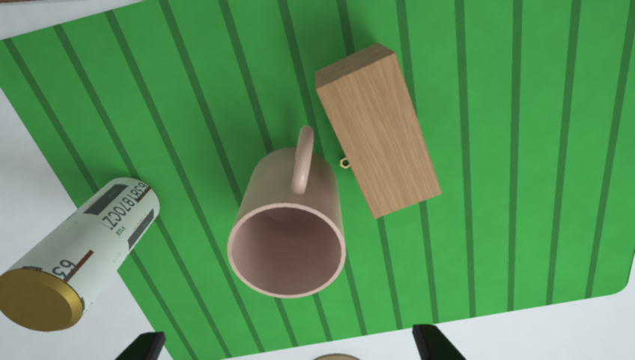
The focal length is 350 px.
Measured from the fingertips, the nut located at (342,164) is 19 centimeters away.
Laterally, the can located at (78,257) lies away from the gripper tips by 14 centimeters to the left.
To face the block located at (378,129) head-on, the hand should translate 6 centimeters to the right and 5 centimeters up.
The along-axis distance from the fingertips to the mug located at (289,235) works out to 17 centimeters.
